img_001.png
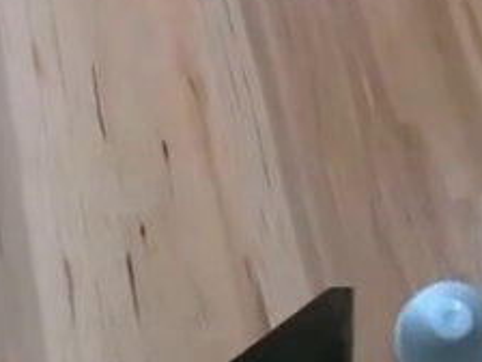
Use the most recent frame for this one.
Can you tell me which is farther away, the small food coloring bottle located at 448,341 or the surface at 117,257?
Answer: The surface at 117,257
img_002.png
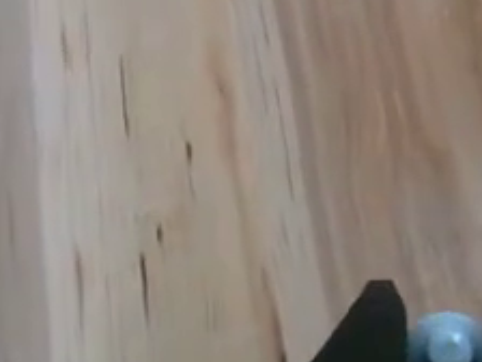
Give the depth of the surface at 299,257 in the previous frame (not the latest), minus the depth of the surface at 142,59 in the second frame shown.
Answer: -2.4 cm
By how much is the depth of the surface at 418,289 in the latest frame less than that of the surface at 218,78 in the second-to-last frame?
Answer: 3.2 cm
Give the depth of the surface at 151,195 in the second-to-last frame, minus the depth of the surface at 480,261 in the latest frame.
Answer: 2.7 cm
